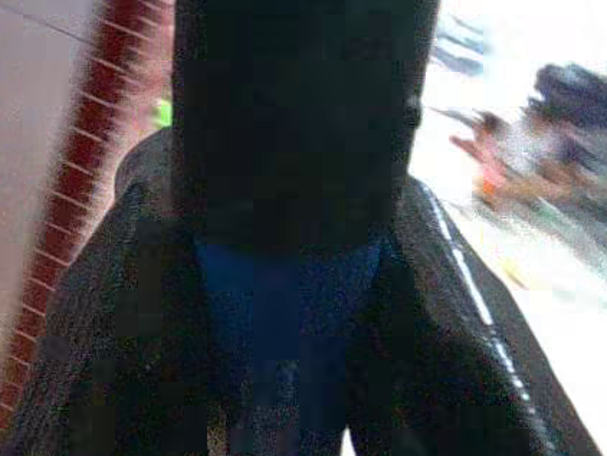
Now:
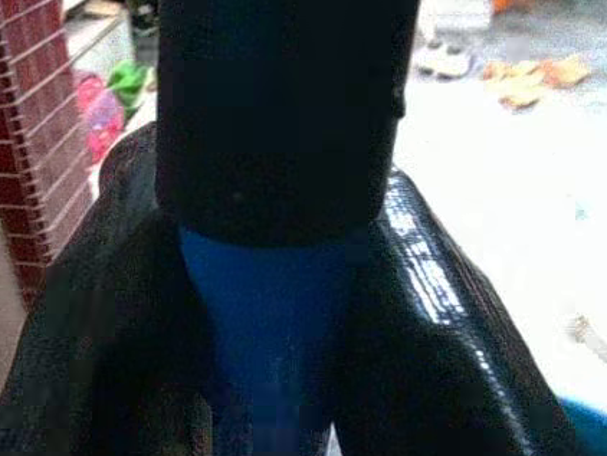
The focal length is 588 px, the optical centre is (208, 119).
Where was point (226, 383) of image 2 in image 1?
on the gripper
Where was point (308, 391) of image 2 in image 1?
on the gripper
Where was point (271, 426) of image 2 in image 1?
on the gripper
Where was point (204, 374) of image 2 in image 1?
on the gripper
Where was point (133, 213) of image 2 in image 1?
on the gripper
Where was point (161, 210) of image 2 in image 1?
on the gripper
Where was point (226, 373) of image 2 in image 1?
on the gripper
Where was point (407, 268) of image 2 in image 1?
on the gripper
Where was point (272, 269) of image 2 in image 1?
on the gripper
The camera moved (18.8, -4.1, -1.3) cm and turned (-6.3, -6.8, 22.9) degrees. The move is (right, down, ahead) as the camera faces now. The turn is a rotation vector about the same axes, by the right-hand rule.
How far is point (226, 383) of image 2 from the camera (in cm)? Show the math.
Match in image 1: it moves with the camera, so can't triangulate
Depth by eye: about 6.6 cm
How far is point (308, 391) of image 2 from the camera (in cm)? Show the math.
Match in image 1: it moves with the camera, so can't triangulate
Depth by eye: about 6.6 cm
